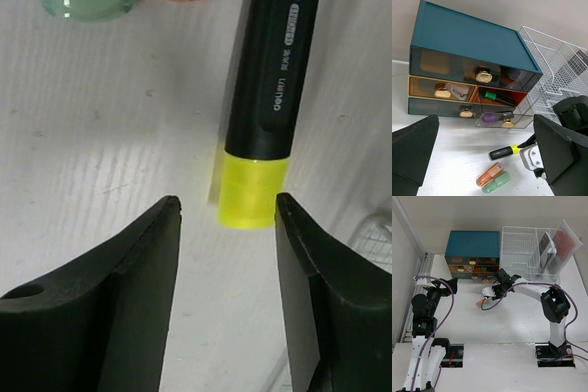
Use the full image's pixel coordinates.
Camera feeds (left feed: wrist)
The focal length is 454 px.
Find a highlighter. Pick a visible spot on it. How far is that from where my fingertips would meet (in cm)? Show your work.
Where the fingertips would meet: at (227, 204), depth ≈ 14.9 cm
Highlighter: at (270, 62), depth ≈ 16.0 cm
Ahead = object depth − fingertip depth = 16.0 − 14.9 = 1.1 cm
Right of the fingertips ≈ 1.5 cm
Down from the fingertips ≈ -4.9 cm
Straight-line distance = √(ahead² + right² + down²) = √(1.1² + 1.5² + (-4.9)²) = 5.2 cm
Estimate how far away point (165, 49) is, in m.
0.159
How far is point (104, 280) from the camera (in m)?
0.080
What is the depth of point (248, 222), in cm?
18.3
